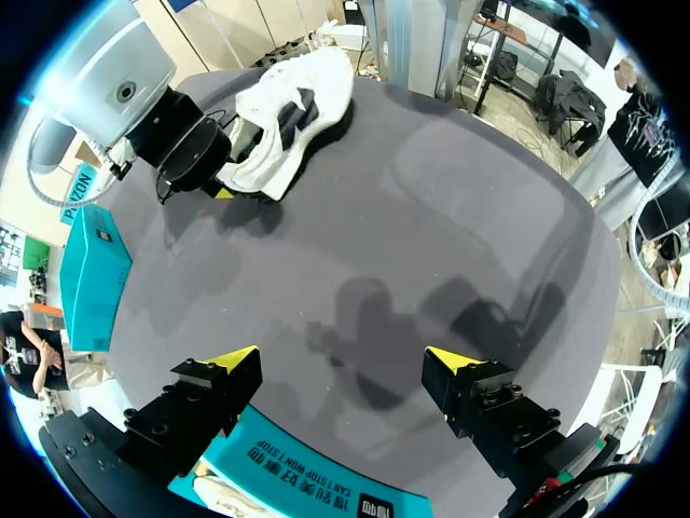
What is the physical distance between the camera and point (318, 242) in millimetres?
312

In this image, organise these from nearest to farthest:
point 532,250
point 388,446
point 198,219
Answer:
point 388,446 → point 532,250 → point 198,219

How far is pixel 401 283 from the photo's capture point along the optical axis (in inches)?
11.20

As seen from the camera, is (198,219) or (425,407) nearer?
(425,407)

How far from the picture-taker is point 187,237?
1.153 ft

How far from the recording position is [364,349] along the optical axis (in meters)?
0.273

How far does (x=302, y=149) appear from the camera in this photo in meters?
0.305

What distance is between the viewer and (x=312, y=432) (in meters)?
0.255

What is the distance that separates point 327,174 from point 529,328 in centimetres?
39.1

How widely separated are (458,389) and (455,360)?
18 mm

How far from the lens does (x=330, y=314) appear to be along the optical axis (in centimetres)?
28.8

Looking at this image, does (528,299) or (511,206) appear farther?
(511,206)

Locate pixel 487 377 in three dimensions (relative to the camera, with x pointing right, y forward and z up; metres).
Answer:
(0.051, 0.061, -0.040)

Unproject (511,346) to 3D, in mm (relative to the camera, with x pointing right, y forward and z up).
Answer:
(238, 242, -117)

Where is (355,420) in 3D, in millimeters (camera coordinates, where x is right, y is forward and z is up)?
(16, 253, -209)

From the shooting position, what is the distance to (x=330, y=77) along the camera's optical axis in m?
0.272

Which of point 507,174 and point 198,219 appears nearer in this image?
point 507,174

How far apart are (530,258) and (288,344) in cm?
38.0

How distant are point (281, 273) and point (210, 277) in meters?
0.130

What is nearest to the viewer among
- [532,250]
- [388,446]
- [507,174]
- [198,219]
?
[388,446]

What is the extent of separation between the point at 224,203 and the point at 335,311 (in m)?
0.267

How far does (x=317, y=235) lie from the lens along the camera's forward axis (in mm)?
314

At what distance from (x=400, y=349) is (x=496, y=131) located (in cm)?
43.3
